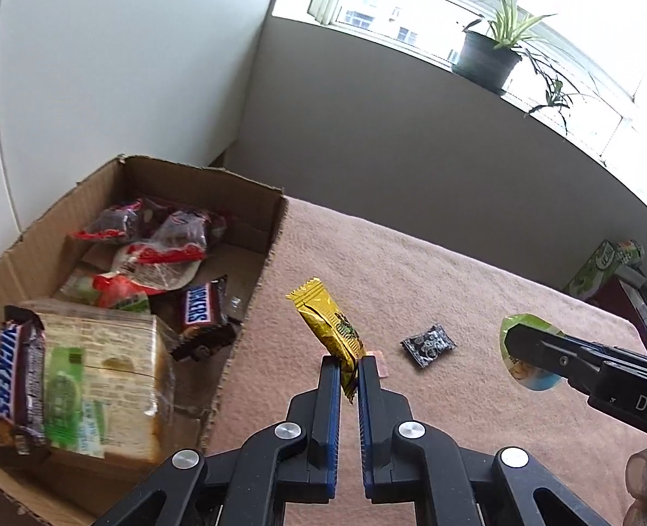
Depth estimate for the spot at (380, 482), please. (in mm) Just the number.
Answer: 59
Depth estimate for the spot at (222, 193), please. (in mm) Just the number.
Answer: 285
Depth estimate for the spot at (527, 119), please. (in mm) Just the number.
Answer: 635
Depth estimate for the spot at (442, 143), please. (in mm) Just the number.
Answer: 714
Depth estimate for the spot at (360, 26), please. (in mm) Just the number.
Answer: 1156
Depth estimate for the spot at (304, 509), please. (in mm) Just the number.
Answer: 150
